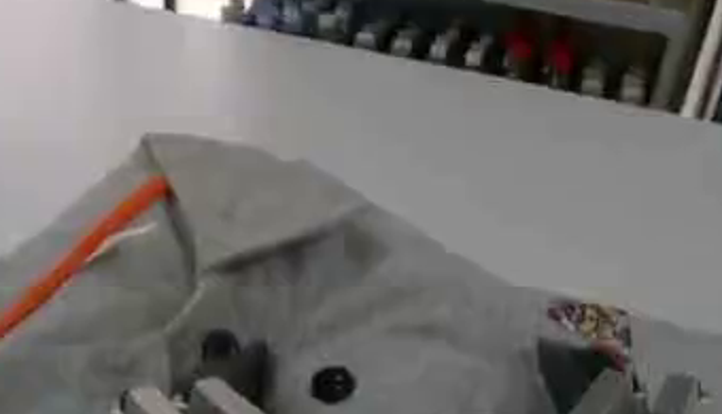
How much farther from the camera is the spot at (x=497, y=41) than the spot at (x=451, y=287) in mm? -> 1128 mm
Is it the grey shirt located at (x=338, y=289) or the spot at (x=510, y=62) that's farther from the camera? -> The spot at (x=510, y=62)
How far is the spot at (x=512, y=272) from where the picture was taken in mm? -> 301 mm
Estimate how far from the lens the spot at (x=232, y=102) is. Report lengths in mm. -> 438 mm
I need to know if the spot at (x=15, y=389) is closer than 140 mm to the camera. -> No
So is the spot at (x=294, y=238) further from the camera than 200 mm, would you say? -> Yes
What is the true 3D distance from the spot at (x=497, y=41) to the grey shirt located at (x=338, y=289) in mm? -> 1215 mm
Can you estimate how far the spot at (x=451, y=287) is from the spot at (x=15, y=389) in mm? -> 148 mm
